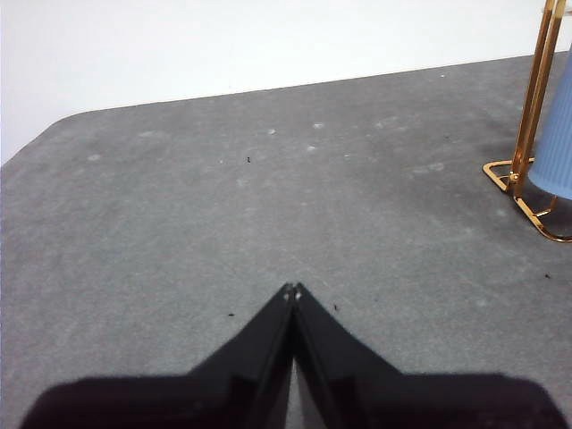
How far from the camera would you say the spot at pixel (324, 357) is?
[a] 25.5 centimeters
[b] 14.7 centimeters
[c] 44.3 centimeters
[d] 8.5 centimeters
d
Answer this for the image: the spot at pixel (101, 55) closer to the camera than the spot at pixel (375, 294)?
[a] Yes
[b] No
b
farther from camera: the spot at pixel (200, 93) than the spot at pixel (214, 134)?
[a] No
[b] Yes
b
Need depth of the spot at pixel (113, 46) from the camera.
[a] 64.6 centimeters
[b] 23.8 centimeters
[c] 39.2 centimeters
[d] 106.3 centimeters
a
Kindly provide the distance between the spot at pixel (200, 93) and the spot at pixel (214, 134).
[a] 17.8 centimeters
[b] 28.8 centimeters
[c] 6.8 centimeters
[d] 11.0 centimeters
a
